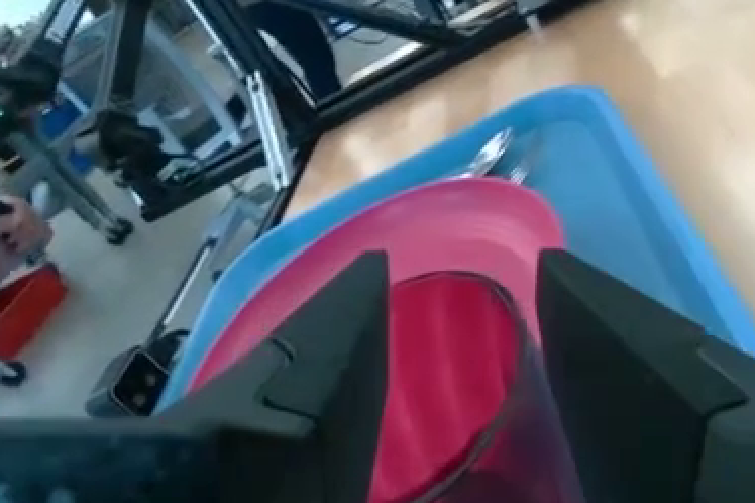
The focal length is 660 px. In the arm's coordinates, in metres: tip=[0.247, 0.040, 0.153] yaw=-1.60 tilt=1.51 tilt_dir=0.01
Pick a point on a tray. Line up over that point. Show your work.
Tray: at (630, 235)
Where the gripper would land: below the picture
Offset right in the picture ≈ 0.031 m
Offset up in the picture ≈ 0.223 m
Picture right, in the arm's axes = (cos(yaw), sin(yaw)) = (cos(-1.60), sin(-1.60)) = (-0.029, -1.000)
Picture up, in the arm's axes = (-sin(yaw), cos(yaw)) = (1.000, -0.029)
Move = offset right × picture right + offset up × picture up = 0.031 × (-0.029, -1.000) + 0.223 × (1.000, -0.029) = (0.222, -0.037) m
Target = tip + move = (0.247, 0.040) + (0.222, -0.037) = (0.469, 0.003) m
Distance to move = √(0.222² + (-0.037)²) = 0.225 m
Lined up before the move (within 0.02 m)? 0.225 ≥ 0.02, so no
